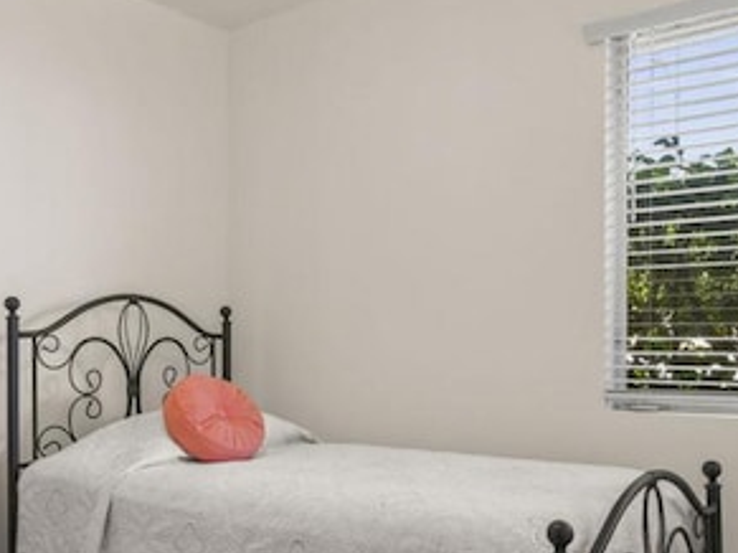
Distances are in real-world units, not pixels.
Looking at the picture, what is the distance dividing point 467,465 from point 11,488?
1.58 meters

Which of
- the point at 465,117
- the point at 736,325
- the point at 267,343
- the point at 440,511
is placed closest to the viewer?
the point at 440,511

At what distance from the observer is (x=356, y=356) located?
3593 millimetres

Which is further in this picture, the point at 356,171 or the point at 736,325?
the point at 356,171

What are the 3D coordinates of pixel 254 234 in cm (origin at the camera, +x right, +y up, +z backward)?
(-50, 18, -400)

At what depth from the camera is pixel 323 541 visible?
215 cm

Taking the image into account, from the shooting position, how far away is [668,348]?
9.46 feet

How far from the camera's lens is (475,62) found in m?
3.32

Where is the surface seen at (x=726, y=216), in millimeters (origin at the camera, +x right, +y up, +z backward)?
(1084, 175, -2796)

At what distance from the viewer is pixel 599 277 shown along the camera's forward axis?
296cm

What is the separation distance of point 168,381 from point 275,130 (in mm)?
1170

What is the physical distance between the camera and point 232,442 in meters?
2.90

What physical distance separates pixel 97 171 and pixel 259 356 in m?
1.03

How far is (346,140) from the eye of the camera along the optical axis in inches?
145

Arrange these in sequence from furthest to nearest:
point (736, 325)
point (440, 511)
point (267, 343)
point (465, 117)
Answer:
point (267, 343) → point (465, 117) → point (736, 325) → point (440, 511)

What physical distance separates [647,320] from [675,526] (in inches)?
30.8

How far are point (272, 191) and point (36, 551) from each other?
1.78 m

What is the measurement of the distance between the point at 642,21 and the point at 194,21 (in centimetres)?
199

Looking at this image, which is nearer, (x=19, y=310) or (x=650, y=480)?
(x=650, y=480)

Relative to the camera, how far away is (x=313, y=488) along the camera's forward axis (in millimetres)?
2397

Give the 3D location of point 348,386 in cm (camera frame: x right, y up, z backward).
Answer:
(-8, -45, -361)

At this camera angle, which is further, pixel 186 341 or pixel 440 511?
pixel 186 341

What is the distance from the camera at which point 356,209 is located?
363cm
